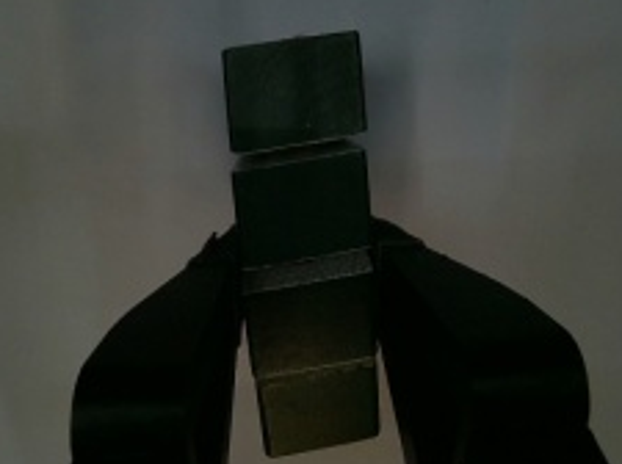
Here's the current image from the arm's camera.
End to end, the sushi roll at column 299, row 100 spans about 3.0 centimeters.
